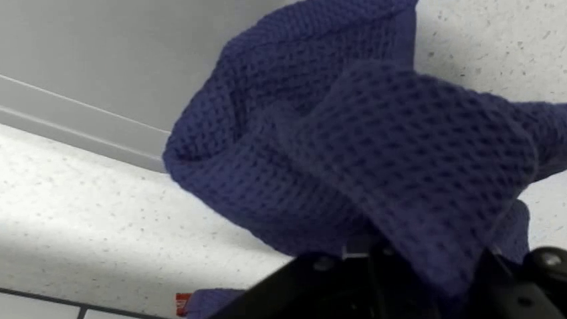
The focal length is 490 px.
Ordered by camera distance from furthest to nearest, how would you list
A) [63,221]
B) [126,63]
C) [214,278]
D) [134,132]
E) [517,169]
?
[214,278] > [63,221] > [134,132] > [126,63] > [517,169]

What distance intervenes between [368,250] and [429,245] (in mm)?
19

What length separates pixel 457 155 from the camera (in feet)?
0.38

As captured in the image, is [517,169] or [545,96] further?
[545,96]

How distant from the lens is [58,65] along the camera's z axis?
0.895 feet

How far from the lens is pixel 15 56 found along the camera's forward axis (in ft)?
0.89

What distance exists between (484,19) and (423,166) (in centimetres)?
17.8

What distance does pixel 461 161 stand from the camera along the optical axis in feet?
0.38

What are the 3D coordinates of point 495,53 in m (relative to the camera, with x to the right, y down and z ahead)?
(0.120, -0.060, 0.270)

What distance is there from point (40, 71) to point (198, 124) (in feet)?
0.56

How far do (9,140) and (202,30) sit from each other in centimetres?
14.3

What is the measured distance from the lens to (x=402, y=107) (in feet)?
0.40

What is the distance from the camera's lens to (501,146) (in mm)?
117

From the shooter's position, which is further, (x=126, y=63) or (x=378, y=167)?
(x=126, y=63)

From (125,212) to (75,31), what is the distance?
132 millimetres

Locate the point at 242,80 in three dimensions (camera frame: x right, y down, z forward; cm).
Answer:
(-1.2, -2.3, 14.8)

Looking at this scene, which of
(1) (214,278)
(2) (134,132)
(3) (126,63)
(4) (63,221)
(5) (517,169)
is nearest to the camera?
(5) (517,169)

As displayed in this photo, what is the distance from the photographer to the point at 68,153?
31.3 cm

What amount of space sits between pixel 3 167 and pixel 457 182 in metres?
0.30

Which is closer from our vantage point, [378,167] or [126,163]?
[378,167]

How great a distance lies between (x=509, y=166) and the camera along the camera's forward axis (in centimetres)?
11.6

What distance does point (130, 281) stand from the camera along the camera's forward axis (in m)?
0.39

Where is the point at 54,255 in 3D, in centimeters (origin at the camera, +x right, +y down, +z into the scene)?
(-16.9, 7.1, 37.0)
